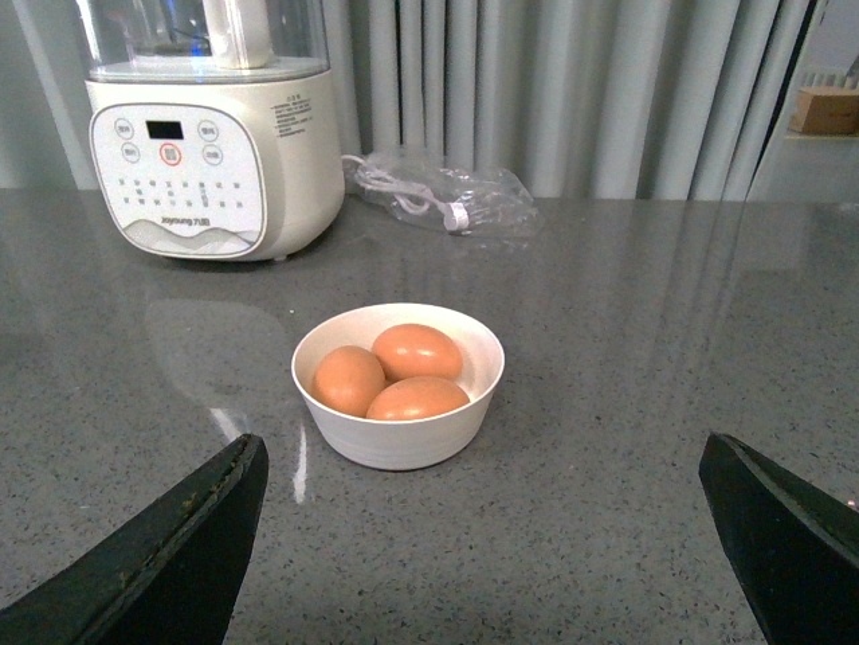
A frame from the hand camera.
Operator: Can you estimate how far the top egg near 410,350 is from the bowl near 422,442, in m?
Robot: About 0.069 metres
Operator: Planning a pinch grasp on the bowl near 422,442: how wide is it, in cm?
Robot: About 10.9 centimetres
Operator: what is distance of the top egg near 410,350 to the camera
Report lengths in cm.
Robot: About 32.1 centimetres
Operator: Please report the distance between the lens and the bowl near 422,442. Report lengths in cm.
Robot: About 26.9 centimetres
